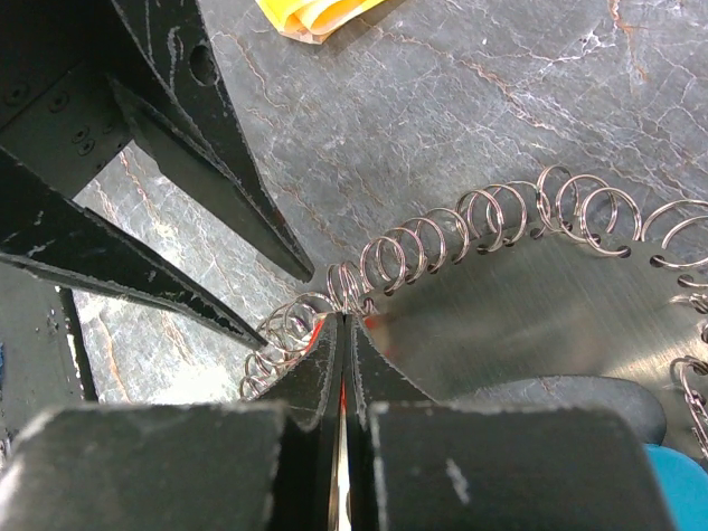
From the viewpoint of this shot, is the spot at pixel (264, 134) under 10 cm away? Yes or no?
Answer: No.
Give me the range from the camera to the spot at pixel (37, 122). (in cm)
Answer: 10.6 cm.
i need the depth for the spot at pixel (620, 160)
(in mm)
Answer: 150 mm.
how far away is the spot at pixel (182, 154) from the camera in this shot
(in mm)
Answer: 121 mm.
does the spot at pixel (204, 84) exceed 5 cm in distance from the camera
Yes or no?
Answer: Yes.
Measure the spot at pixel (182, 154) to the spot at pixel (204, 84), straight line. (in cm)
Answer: 2.4 cm.
